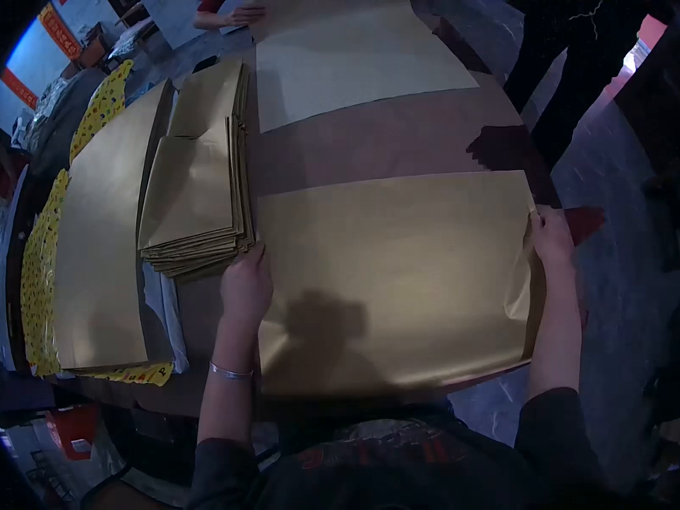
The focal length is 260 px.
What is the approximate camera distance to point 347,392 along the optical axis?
341mm

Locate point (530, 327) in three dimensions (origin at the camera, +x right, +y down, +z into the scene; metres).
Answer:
(0.295, 0.114, 0.316)

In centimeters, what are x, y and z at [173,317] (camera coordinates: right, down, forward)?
(-29.7, 10.9, 38.5)

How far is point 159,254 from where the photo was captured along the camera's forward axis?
356 millimetres

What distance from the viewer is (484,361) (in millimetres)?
325

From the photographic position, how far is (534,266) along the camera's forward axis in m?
0.336

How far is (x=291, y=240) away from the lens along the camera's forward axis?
0.408 meters

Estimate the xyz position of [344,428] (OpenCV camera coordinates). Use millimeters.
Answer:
(3, 263, 333)

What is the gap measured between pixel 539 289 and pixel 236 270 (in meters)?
0.460

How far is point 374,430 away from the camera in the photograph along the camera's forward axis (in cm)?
30.3

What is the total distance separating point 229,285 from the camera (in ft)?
1.129

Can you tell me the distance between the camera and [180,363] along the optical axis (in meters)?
0.365

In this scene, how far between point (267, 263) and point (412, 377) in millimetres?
283

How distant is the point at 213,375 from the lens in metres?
0.302

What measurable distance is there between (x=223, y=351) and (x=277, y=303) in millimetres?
113
